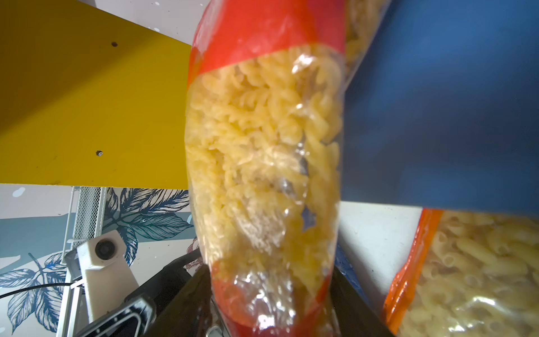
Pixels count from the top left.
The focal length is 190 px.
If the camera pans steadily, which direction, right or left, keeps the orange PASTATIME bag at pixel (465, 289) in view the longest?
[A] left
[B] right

B

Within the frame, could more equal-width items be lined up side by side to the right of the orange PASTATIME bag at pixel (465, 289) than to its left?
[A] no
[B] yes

A

